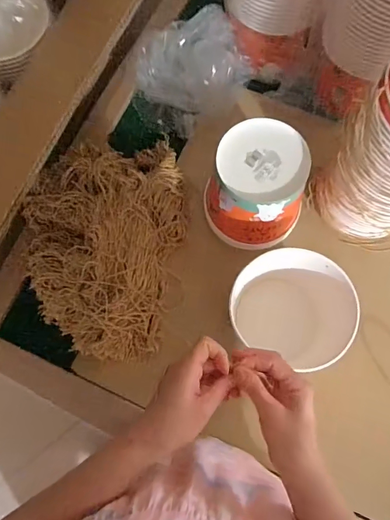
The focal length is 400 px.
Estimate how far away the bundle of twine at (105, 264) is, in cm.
65.9
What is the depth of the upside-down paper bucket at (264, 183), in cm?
61.8
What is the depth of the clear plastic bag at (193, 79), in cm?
72.4
